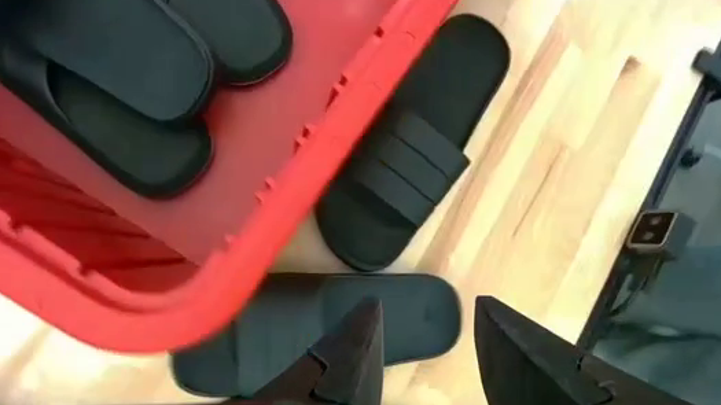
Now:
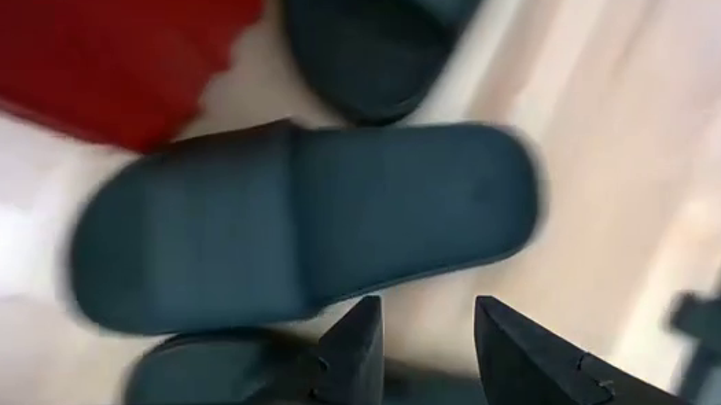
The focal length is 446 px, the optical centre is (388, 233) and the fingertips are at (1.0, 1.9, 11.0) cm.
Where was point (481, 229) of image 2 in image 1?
[427, 339]
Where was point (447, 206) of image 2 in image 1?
[406, 326]
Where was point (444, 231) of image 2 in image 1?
[404, 340]
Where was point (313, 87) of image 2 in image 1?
[334, 250]
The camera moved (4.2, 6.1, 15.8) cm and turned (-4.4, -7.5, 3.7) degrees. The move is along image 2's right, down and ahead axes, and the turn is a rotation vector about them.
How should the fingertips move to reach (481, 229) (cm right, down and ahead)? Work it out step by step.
Same point in image 1: (427, 339)
Lens distortion: small
Corrected for the turn = (427, 339) rotated by (4.4, 7.5, -3.7) degrees = (492, 301)
Shift in y = 301 - 229 = 72 px
Pixels from centre = 301 - 233 = 68 px
Depth = (focal length * move down - pixels from centre * move ahead) / shift = (446 * 6.1 - 68 * 15.8) / 72 = (2720.6 - 1074.4) / 72 = 1646.2 / 72 = 22.9 cm
Right of the camera = (x - centre x) * depth / focal length = (481 - 388) * 22.9 / 446 = 4.8 cm
Down from the camera = (y - centre y) * depth / focal length = (229 - 233) * 22.9 / 446 = -0.2 cm
From the fingertips = (right, down, depth) - fingertips = (4.8, -0.2, 22.9) - (1.0, 1.9, 11.0) = (3.8, -2.1, 11.9) cm
Would closing now pinch that exact spot? no
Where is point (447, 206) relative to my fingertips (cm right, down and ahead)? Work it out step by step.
Same point in image 1: (406, 326)
Lens distortion: small
Corrected for the turn = (406, 326) rotated by (4.4, 7.5, -3.7) degrees = (469, 289)
Shift in y = 289 - 206 = 83 px
Pixels from centre = 289 - 233 = 56 px
Depth = (focal length * move down - pixels from centre * move ahead) / shift = (446 * 6.1 - 56 * 15.8) / 83 = (2720.6 - 884.8) / 83 = 1835.8 / 83 = 22.1 cm
Right of the camera = (x - centre x) * depth / focal length = (447 - 388) * 22.1 / 446 = 2.9 cm
Down from the camera = (y - centre y) * depth / focal length = (206 - 233) * 22.1 / 446 = -1.3 cm
From the fingertips = (right, down, depth) - fingertips = (2.9, -1.3, 22.1) - (1.0, 1.9, 11.0) = (1.9, -3.2, 11.1) cm
Would closing now pinch that exact spot? no
